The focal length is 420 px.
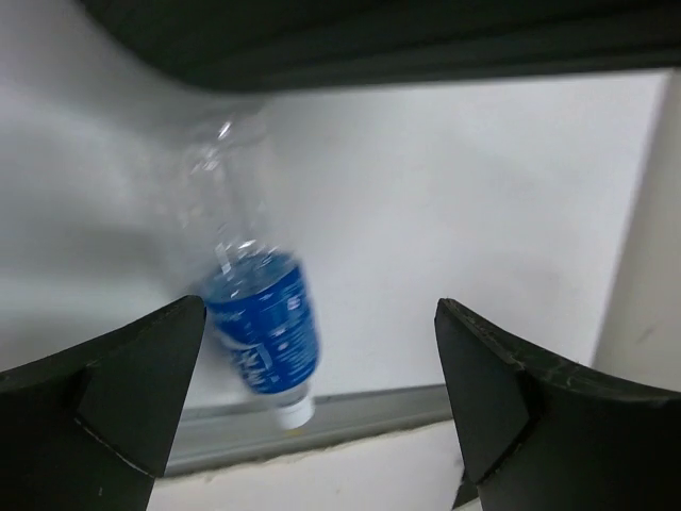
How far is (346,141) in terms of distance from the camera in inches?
12.47

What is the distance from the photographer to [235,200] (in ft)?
0.891

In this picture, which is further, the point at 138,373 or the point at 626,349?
the point at 626,349

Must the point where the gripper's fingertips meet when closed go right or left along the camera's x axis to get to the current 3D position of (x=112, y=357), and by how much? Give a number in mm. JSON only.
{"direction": "left", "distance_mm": 43}

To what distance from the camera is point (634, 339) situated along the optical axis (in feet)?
2.374

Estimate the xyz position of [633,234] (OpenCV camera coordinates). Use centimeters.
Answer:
(53.6, -4.4, 73.5)

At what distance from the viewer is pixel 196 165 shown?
251 mm

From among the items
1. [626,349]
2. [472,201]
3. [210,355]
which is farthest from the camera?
[626,349]

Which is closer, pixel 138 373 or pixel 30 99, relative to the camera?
pixel 138 373

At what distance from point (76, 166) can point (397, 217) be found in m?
0.243

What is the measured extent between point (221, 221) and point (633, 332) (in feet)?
2.525

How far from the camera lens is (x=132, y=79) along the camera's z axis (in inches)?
8.72

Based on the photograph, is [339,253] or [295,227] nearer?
[295,227]

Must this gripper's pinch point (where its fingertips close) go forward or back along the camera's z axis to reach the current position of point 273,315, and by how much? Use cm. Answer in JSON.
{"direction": "forward", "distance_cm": 8.4}

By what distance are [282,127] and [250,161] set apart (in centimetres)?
3.3

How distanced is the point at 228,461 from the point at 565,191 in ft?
1.693

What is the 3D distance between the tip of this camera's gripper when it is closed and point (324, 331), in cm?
19.6

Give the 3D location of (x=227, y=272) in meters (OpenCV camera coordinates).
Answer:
(-0.064, 0.008, 0.254)

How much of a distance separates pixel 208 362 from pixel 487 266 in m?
0.326

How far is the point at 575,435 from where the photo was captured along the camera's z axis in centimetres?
6.3

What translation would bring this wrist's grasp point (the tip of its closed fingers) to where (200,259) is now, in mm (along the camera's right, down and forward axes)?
(-78, -17, 116)

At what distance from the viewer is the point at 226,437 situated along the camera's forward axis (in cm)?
30.6

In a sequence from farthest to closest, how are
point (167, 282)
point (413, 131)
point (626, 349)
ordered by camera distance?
point (626, 349)
point (413, 131)
point (167, 282)

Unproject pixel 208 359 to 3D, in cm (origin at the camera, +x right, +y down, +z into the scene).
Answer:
(-8.4, 6.7, 28.1)

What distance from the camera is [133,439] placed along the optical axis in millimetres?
100

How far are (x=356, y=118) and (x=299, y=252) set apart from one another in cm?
11.1

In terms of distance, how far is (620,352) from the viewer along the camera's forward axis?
737 millimetres
